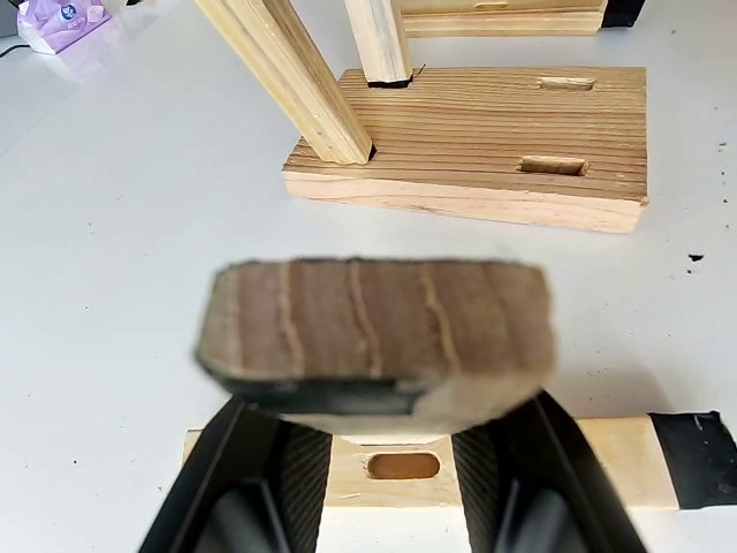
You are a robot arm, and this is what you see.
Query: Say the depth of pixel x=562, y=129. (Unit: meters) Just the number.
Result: 0.234
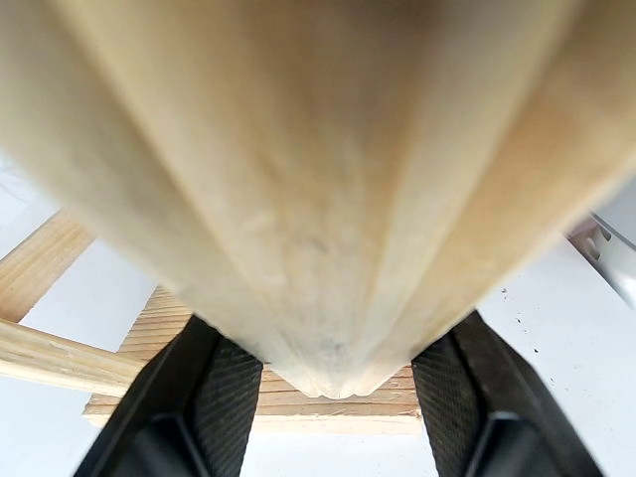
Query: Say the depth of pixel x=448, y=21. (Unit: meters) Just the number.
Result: 0.030
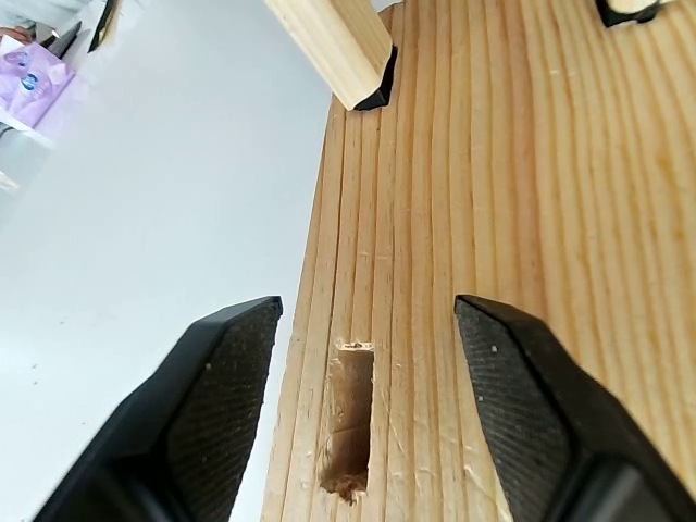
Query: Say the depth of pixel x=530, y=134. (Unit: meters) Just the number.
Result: 0.120
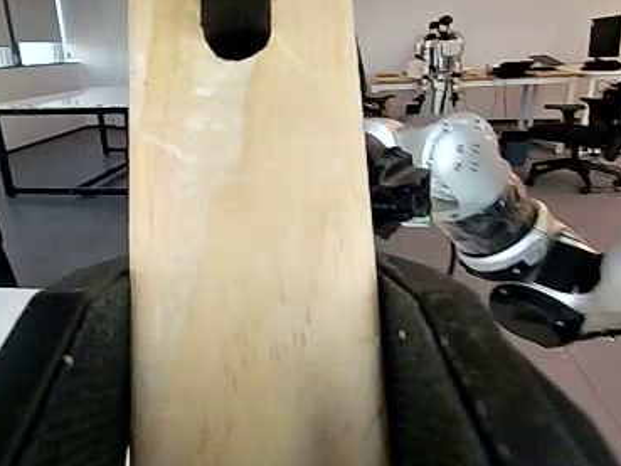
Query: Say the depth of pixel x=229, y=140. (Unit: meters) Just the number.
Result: 0.082
